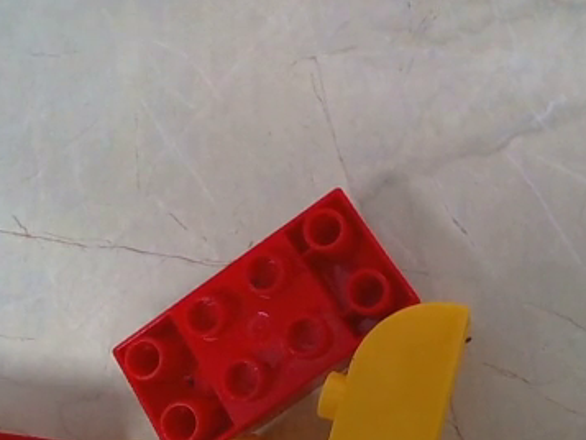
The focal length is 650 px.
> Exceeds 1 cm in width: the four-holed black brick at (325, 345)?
I can't answer that: there isn't a four-holed black brick in the photo.
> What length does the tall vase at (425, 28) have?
I don't see a tall vase.
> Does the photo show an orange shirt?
No.
